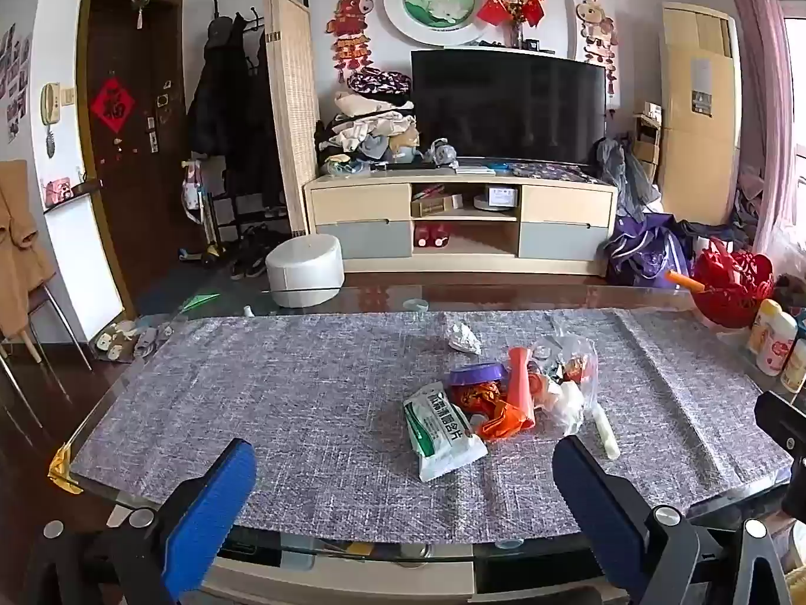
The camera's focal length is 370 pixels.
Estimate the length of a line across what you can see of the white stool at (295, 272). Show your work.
Physical size ≈ 30.2 cm
Edge pixels: (268, 277), (342, 265)
Size in the image = √((342 - 268)² + (277 - 265)²) = 75 px
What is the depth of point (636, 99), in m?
1.541
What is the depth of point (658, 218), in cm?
148.9
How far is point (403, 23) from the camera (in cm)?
147.9
